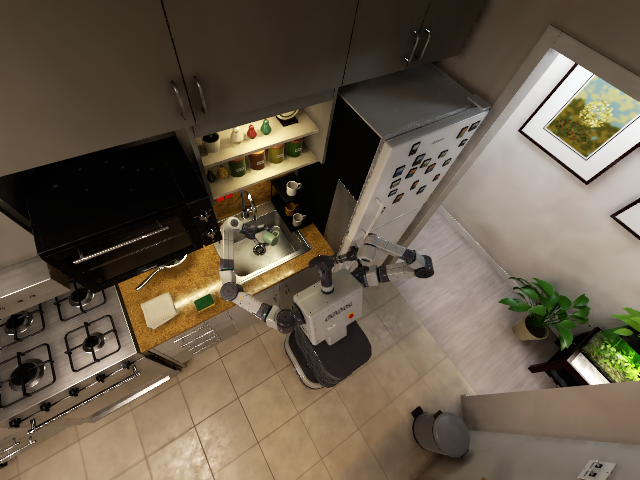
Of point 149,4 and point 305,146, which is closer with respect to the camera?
point 149,4

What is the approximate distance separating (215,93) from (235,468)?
2.290 metres

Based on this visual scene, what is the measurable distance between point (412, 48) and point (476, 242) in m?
2.450

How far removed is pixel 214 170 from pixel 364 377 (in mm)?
1951

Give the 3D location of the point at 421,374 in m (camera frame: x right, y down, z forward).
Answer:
(0.850, 1.126, 2.439)

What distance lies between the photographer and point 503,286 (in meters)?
2.977

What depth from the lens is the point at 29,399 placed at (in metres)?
1.321

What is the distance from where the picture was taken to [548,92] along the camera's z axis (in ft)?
6.787

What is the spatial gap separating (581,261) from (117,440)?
12.099 ft

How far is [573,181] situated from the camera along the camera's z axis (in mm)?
2161

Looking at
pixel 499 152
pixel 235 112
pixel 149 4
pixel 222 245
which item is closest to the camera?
pixel 149 4

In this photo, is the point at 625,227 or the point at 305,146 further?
the point at 625,227

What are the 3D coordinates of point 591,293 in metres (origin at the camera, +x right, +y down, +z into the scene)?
(2.212, 0.436, 2.373)

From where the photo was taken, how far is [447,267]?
3.009m

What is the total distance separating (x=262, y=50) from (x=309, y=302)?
1.089 m

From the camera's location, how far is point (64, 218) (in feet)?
2.826

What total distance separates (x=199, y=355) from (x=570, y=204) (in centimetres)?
311.4

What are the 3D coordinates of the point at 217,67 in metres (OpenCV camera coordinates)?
(-0.295, -0.496, 0.838)

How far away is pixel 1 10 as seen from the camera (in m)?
0.545

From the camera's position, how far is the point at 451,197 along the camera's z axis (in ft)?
10.389

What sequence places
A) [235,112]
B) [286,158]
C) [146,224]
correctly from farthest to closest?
[286,158], [235,112], [146,224]

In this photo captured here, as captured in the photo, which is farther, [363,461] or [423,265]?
[363,461]

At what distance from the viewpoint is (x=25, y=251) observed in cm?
96.0
